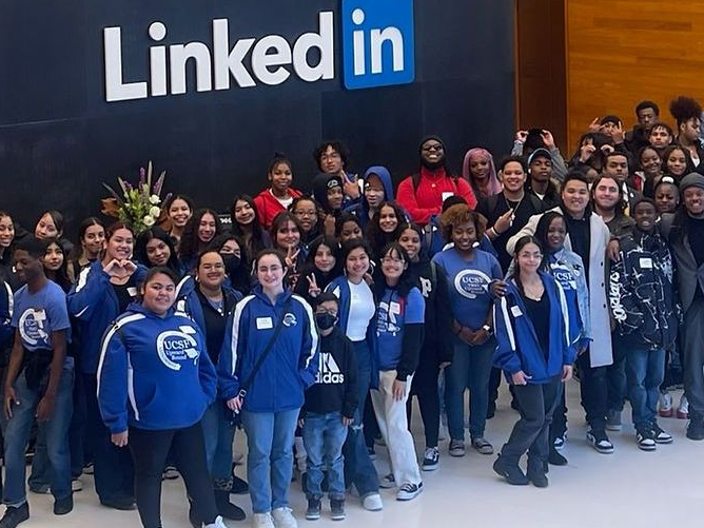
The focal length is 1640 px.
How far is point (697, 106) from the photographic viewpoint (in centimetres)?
1209

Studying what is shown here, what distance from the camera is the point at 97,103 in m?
10.4

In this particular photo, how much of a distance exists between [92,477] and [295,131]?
11.7 feet

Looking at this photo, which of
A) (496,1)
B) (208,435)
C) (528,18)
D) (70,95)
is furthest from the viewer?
(528,18)

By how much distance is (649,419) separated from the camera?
30.5 ft

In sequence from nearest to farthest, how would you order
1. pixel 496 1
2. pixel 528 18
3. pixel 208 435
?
pixel 208 435
pixel 496 1
pixel 528 18

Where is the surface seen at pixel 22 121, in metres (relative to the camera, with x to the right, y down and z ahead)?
(-2.03, -0.88, 10.09)

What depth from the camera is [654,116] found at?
12.1 metres

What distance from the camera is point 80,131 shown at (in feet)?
34.0

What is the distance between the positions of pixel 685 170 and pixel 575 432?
1999mm

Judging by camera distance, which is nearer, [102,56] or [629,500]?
[629,500]

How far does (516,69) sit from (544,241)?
28.7 ft

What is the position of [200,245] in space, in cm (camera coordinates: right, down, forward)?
(-82, -10, 885)

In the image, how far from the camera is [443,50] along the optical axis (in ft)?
41.0

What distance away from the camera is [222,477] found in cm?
826

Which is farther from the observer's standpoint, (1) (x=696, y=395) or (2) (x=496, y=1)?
(2) (x=496, y=1)

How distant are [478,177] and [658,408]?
1880mm

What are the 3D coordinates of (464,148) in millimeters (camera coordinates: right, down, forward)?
(871, -900, 12715)

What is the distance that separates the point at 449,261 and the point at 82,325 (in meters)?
2.00

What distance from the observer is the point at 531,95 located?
56.2 ft

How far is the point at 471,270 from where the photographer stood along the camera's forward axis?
8.78m

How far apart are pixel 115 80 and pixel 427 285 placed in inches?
115
